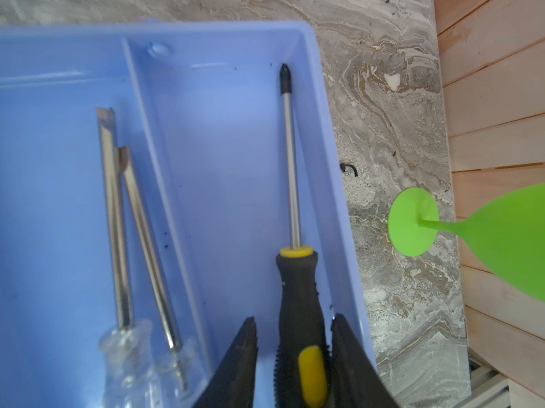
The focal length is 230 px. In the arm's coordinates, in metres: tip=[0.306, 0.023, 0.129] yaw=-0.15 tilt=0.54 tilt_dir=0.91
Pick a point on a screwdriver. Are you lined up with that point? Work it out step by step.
Screwdriver: pixel (301, 374)
Where the gripper would land: (286, 330)
Offset right in the image ≈ 0.001 m
Offset up in the image ≈ -0.005 m
Image right, in the arm's axes = (cos(yaw), sin(yaw)) = (cos(-0.15), sin(-0.15)) = (0.989, -0.149)
Image up, in the arm's axes = (-sin(yaw), cos(yaw)) = (0.149, 0.989)
Move = offset right × image right + offset up × image up = 0.001 × (0.989, -0.149) + (-0.005) × (0.149, 0.989) = (0.000, -0.005) m
New position = tip + move = (0.306, 0.023) + (0.000, -0.005) = (0.306, 0.018) m
Length of the move = √(0.000² + (-0.005)²) = 0.005 m
Lined up (within 0.02 m)? 0.005 < 0.02, so yes
